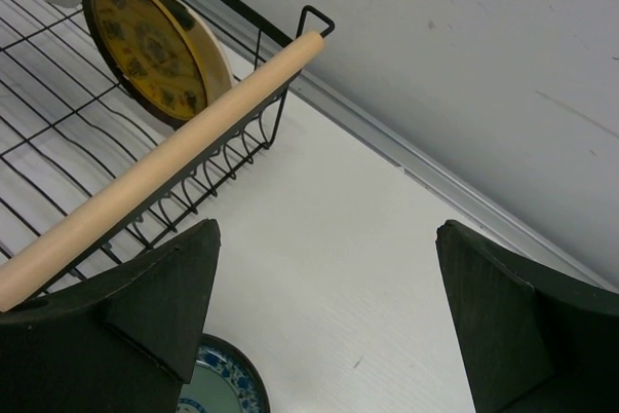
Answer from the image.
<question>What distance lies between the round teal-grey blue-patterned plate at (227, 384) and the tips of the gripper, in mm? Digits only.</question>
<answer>269</answer>
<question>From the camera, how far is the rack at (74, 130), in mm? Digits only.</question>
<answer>430</answer>
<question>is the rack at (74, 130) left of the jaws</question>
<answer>yes</answer>
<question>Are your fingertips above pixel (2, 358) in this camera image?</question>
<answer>yes</answer>
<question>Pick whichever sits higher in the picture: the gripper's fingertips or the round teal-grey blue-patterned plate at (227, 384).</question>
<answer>the gripper's fingertips</answer>
